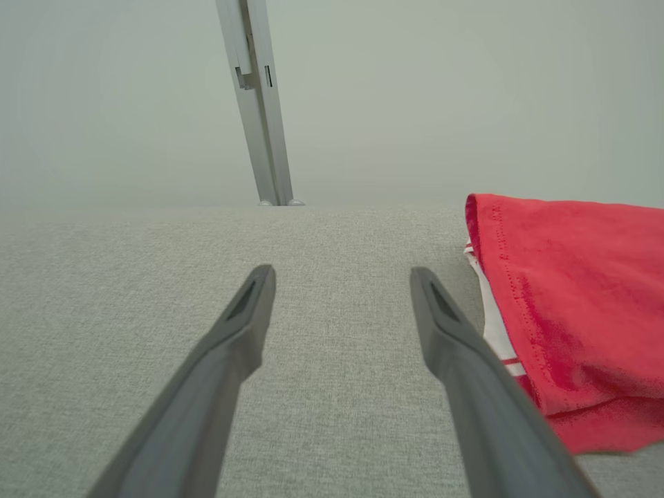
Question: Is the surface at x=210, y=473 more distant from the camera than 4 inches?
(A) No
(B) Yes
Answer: (A) No

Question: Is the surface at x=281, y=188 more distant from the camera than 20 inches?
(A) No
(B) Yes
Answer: (B) Yes

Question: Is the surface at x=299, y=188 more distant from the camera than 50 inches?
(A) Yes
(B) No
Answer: (B) No

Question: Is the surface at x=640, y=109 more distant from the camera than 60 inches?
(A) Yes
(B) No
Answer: (B) No

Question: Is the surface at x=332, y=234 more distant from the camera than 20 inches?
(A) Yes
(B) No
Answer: (B) No

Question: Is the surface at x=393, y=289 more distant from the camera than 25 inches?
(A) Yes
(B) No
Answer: (B) No

